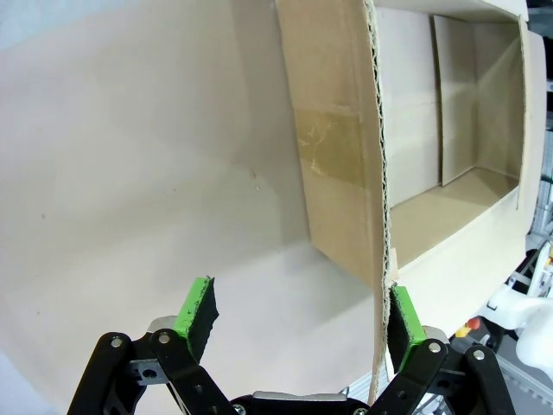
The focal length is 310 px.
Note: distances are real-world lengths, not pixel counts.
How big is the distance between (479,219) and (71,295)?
0.445 metres

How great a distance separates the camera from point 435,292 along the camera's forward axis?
0.983ft

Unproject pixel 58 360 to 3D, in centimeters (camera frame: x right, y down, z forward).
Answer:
(-23.1, 15.6, 24.7)

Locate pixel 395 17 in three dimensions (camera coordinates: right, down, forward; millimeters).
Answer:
(136, -224, 295)

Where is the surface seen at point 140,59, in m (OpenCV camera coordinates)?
(-0.108, -0.120, 0.211)

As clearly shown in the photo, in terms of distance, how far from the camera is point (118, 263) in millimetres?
254

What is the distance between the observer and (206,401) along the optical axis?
71mm

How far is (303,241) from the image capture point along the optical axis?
13.40 inches

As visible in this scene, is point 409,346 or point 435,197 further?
point 435,197

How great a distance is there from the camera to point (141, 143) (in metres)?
0.233

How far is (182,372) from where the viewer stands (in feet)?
0.266

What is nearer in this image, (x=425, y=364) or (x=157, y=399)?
(x=425, y=364)

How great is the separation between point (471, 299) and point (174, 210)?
0.365 metres

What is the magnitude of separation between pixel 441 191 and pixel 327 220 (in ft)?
0.705

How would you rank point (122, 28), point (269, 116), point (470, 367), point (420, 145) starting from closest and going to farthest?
1. point (470, 367)
2. point (122, 28)
3. point (269, 116)
4. point (420, 145)

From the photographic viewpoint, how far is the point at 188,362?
86 mm

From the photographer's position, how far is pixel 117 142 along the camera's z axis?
0.224 m

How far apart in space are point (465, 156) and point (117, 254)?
0.484 metres

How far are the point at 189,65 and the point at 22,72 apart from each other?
142 mm

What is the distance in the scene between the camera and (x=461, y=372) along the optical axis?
8.2cm

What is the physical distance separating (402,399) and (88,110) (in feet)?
0.856

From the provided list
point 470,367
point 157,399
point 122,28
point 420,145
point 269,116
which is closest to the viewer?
point 470,367

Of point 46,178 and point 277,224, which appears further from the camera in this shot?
point 277,224
